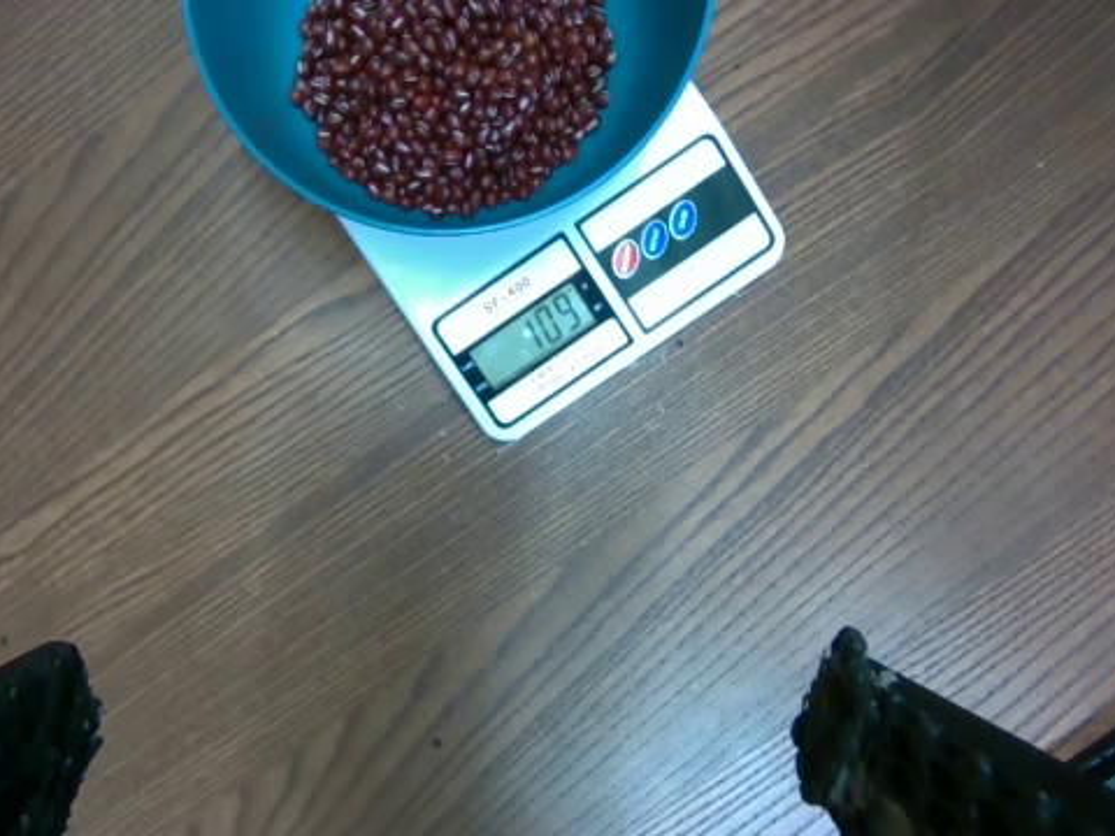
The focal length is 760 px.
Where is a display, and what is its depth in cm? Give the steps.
Pixel: (556, 321)
Opposite edges: (482, 373), (585, 301)
Apparent size = √((585 - 482)² + (373 - 301)²) = 126 px
True size ≈ 5.3 cm
Distance = focal length × true size / apparent size = 760 × 5.3 / 126 = 32.0 cm
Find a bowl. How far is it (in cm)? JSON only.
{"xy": [658, 42], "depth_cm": 26.1}
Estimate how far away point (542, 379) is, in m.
0.324
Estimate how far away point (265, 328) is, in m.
0.342
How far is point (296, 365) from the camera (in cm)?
34.2
